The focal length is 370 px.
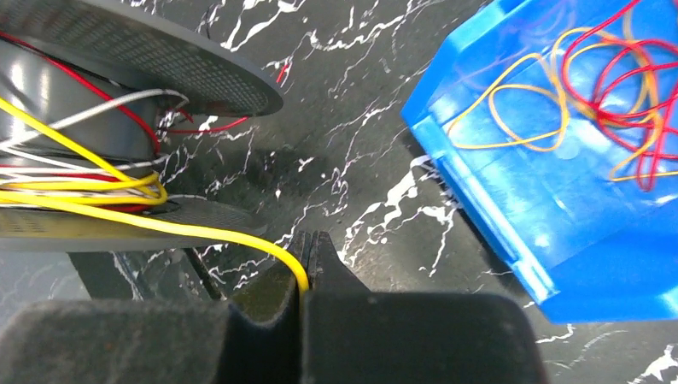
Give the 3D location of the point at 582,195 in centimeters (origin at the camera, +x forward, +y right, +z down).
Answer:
(25.2, 16.5, 0.2)

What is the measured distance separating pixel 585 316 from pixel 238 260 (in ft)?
0.829

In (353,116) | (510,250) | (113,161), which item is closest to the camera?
(113,161)

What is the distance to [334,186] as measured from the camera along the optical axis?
0.997 ft

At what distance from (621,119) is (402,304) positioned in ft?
0.937

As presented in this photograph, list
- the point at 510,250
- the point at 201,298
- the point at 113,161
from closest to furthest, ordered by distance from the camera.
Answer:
the point at 113,161, the point at 510,250, the point at 201,298

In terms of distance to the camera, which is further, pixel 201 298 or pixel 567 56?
pixel 201 298

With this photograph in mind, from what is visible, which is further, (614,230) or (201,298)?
(201,298)

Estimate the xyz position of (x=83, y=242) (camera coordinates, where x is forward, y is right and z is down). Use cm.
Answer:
(10.8, -7.6, 1.5)

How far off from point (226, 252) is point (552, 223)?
259 millimetres

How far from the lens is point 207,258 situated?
33.3 centimetres

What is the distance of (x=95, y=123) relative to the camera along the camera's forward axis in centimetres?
14.1

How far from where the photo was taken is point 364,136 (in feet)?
0.983

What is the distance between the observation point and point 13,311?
39.6cm

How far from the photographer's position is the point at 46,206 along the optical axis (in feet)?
0.400

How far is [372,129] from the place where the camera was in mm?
298

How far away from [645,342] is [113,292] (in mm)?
437

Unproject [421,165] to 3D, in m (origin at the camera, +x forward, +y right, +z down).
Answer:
(0.286, 0.063, -0.020)

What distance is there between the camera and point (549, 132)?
25.9 cm

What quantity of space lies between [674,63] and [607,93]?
0.038 meters

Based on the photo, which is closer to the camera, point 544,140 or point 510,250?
point 510,250

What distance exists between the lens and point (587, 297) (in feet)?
0.605

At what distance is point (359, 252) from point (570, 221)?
15.0 cm
